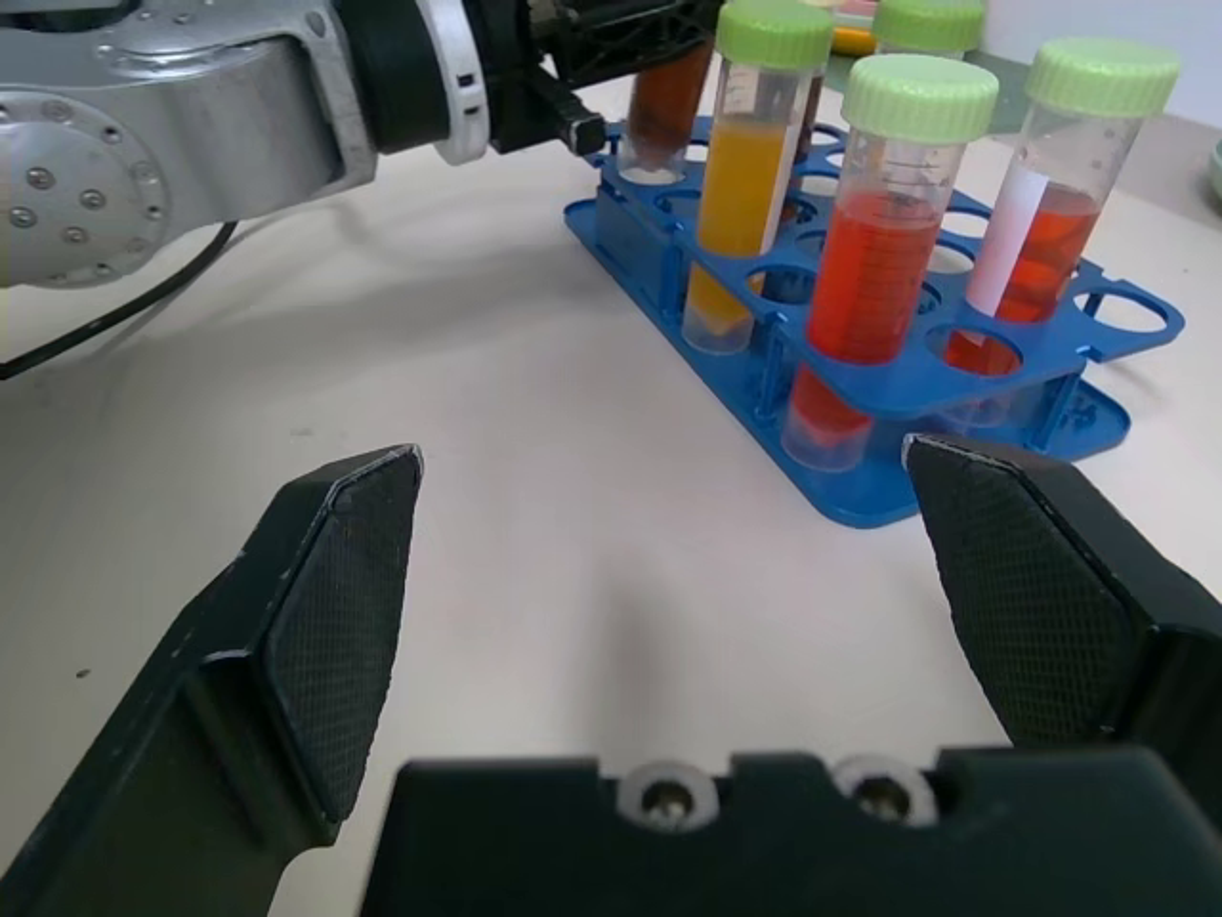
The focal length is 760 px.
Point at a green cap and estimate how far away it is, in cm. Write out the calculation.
Position in the image: (1100, 77)
Endpoints: (1033, 68), (1173, 87)
Apparent span = √((1173 - 1033)² + (87 - 68)²) = 141 px
Real span ≈ 3.4 cm
Depth = focal length × real span / apparent span = 760 × 3.4 / 141 = 18.3 cm
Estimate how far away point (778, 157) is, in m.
0.235
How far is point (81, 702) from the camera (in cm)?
17.3
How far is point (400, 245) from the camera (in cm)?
34.6
